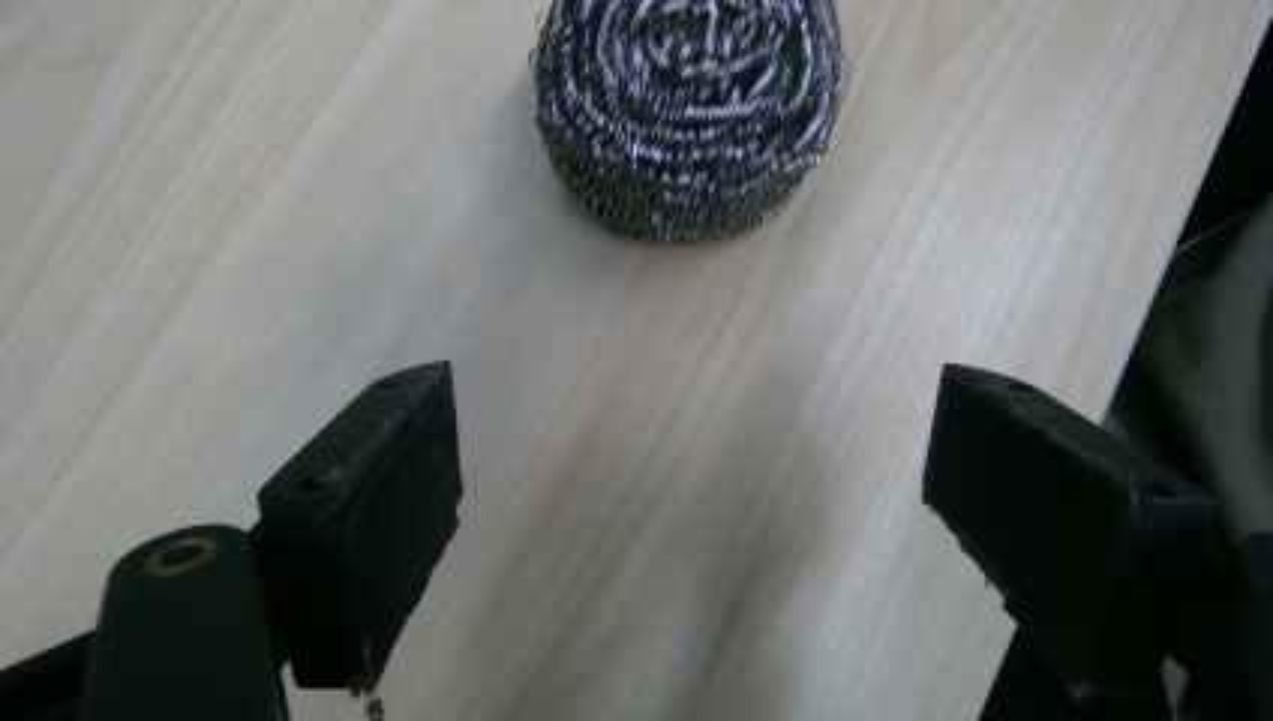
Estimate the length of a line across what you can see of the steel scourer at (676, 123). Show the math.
True span ≈ 5.2 cm
Endpoints: (538, 123), (833, 123)
Span in the image = 833 − 538 = 295 px
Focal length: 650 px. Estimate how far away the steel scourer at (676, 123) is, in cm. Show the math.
Depth = focal length × true span / span in the image = 650 × 5.2 / 295 = 11.5 cm
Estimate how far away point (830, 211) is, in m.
0.148
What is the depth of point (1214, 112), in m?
0.154
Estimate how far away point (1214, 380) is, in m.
0.231
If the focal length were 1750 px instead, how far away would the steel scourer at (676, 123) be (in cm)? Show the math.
Depth = focal length × true span / span in the image = 1750 × 5.2 / 295 = 30.8 cm
